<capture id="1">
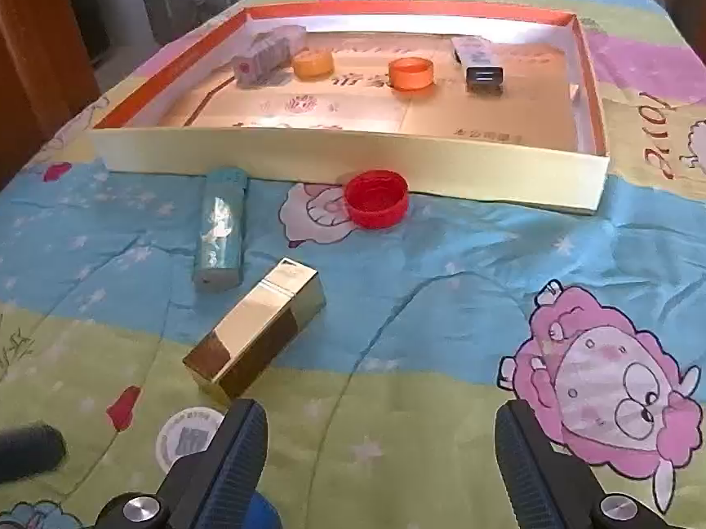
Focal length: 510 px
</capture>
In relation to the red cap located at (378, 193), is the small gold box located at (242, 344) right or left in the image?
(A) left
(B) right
A

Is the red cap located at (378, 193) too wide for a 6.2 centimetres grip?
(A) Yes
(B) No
B

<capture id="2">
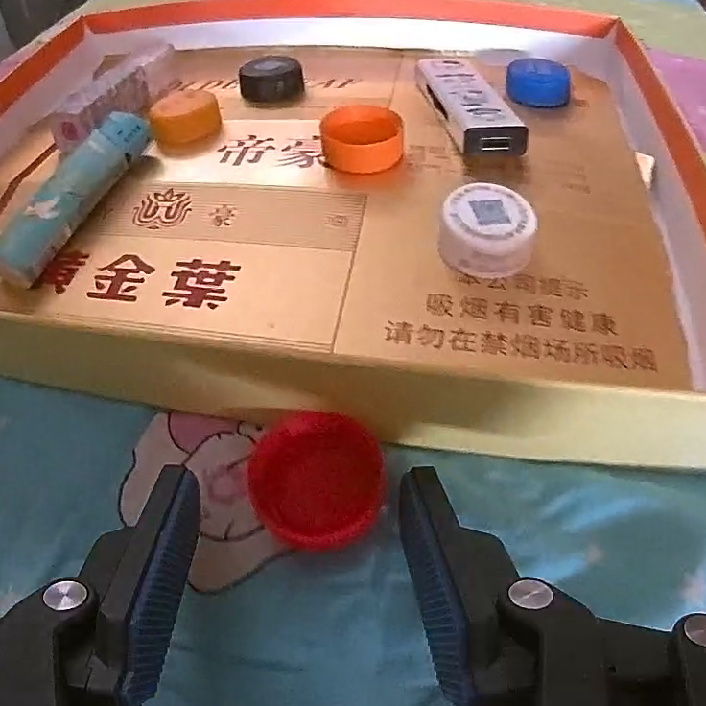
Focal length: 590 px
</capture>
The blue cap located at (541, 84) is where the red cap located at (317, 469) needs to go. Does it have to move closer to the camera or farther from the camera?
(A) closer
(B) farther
B

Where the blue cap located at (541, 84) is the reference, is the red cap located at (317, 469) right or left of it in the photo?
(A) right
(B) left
B

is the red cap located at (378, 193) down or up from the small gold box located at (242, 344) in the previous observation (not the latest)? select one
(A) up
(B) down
A

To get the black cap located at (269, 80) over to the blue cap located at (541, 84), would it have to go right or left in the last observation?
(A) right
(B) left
A

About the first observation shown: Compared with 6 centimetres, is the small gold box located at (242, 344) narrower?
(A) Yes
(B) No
A

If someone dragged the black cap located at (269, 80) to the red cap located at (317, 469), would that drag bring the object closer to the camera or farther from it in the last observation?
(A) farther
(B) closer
B

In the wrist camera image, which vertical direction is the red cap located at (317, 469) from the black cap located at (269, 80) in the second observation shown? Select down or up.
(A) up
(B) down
B

